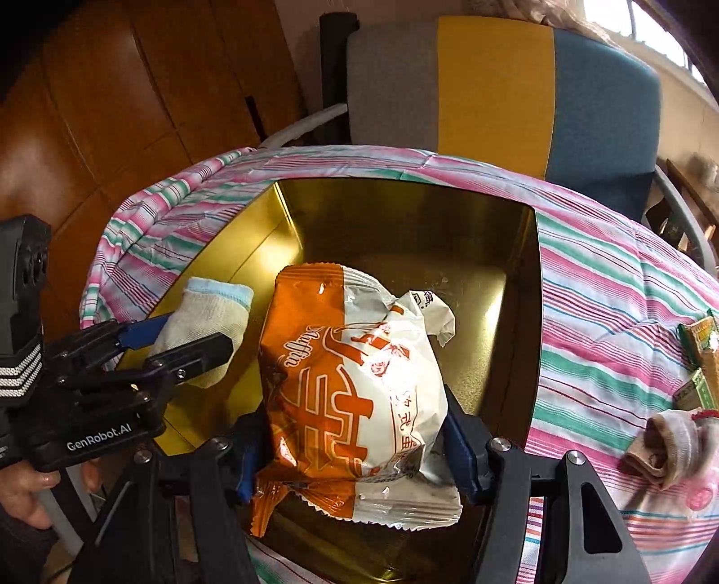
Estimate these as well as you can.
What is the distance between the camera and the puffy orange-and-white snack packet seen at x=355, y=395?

8.0 centimeters

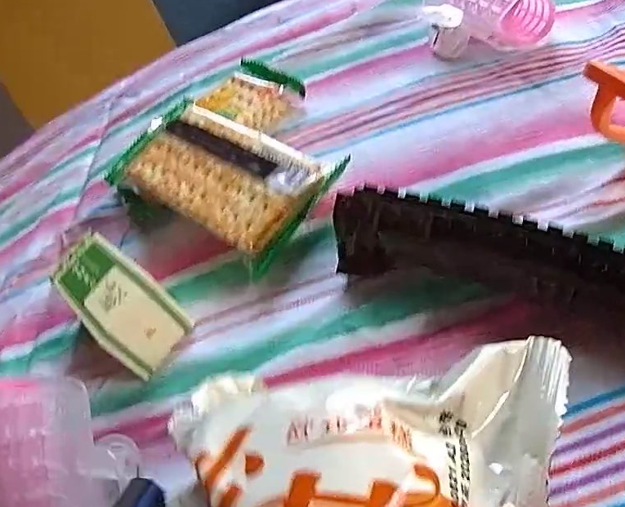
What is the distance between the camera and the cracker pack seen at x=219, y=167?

21.0 centimeters

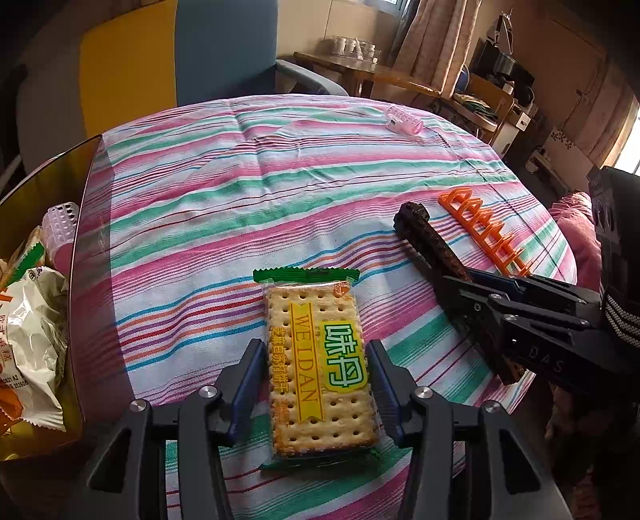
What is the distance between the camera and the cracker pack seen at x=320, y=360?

11.0 centimeters

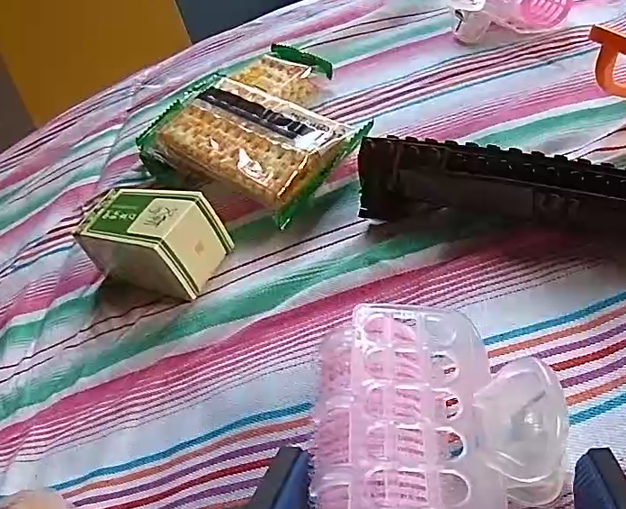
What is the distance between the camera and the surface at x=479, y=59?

25.9 centimeters

